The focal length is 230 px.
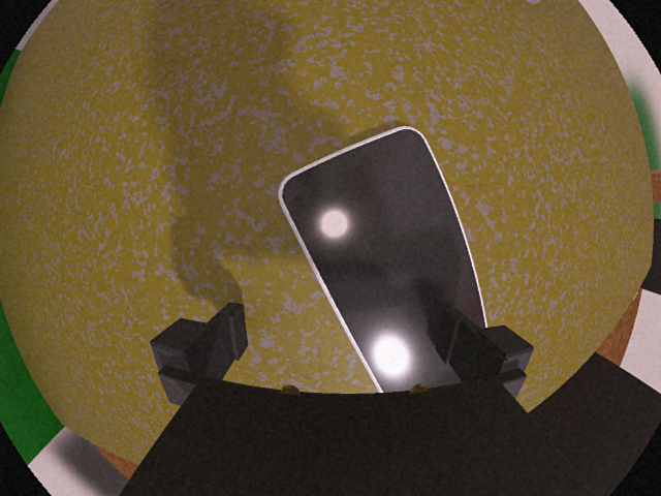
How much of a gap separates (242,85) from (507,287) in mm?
192

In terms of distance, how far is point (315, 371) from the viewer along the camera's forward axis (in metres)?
0.118

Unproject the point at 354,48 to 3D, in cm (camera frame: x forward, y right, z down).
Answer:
(9.2, 1.3, -10.8)

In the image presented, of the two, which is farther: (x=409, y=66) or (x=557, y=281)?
(x=557, y=281)

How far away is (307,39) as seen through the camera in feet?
0.298

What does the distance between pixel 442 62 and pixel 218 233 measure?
0.518 feet

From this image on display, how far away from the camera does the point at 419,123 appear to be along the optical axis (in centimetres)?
10.0

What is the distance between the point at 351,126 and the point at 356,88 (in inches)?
0.89

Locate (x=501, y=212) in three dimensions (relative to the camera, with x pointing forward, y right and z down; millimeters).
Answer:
(107, 98, -21)

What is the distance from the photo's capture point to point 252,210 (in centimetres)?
10.4

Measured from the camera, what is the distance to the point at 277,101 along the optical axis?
3.80 inches

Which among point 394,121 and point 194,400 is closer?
point 194,400

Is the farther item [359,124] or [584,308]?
[584,308]

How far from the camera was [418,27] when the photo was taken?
3.52 inches

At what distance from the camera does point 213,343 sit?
0.075 metres

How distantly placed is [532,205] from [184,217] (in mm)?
206

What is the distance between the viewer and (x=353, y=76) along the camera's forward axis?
0.313 feet
